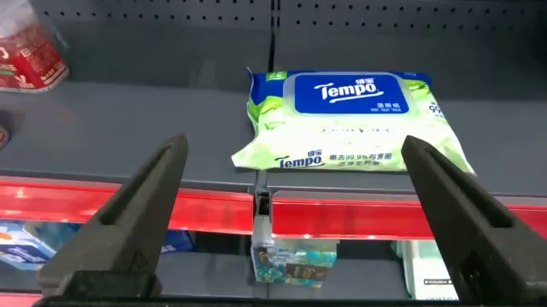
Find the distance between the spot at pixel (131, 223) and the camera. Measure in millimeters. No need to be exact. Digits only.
77
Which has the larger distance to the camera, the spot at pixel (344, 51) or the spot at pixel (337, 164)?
spot at pixel (344, 51)
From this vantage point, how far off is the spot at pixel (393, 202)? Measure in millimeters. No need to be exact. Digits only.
240
